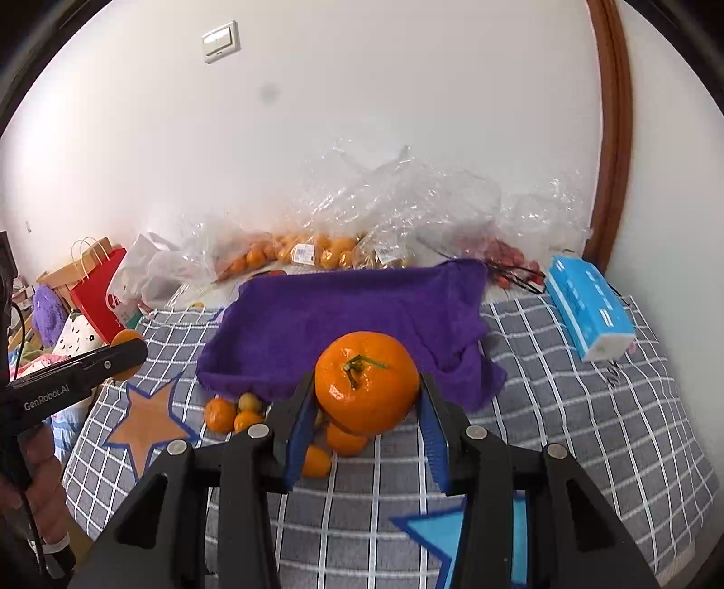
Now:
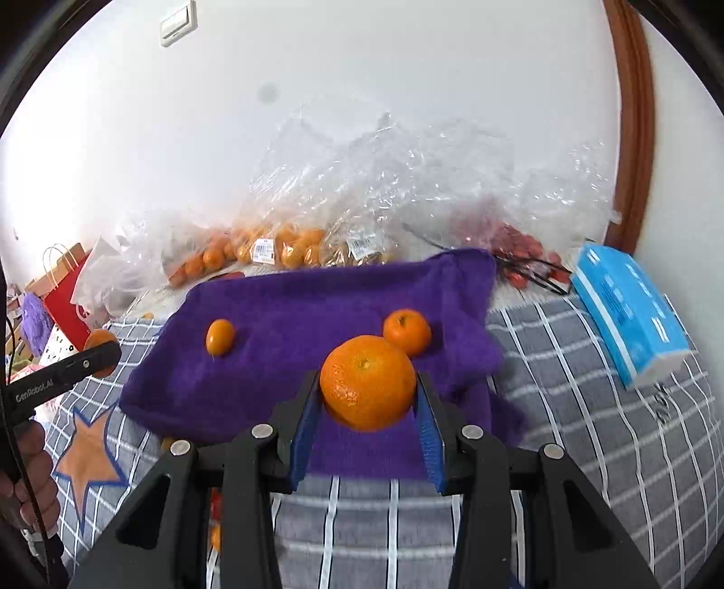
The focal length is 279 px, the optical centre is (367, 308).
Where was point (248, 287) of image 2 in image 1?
[298, 282]
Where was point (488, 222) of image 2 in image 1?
[483, 239]
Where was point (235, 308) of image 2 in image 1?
[286, 298]
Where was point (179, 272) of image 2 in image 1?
[227, 268]
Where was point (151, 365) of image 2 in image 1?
[222, 340]
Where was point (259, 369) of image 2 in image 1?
[315, 343]
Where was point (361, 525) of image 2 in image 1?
[400, 440]
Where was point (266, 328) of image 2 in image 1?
[316, 313]
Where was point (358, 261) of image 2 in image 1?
[383, 265]
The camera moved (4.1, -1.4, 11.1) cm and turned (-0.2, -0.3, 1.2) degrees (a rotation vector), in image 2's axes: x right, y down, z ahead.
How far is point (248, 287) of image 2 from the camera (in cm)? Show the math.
Same point in image 1: (298, 282)
Lens distortion: too large to triangulate
Estimated depth ≈ 32.8 cm
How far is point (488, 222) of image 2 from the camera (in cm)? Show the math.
Same point in image 1: (483, 239)
Lens distortion: too large to triangulate
Estimated depth ≈ 30.5 cm
